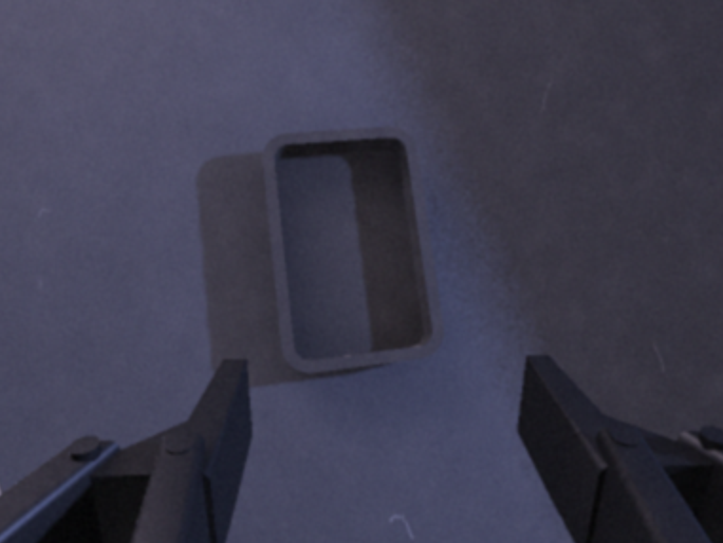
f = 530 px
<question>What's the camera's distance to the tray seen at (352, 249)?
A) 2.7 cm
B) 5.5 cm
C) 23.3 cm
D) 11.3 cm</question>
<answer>C</answer>
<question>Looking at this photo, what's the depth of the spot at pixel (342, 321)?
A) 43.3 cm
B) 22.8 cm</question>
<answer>B</answer>
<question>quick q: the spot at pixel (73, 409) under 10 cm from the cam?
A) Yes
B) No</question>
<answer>B</answer>
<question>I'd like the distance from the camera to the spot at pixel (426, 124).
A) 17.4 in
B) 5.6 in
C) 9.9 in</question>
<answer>C</answer>
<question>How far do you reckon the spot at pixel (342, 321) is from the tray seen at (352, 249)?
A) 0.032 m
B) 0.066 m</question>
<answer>A</answer>
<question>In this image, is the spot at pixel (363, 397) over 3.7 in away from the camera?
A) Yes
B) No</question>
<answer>A</answer>
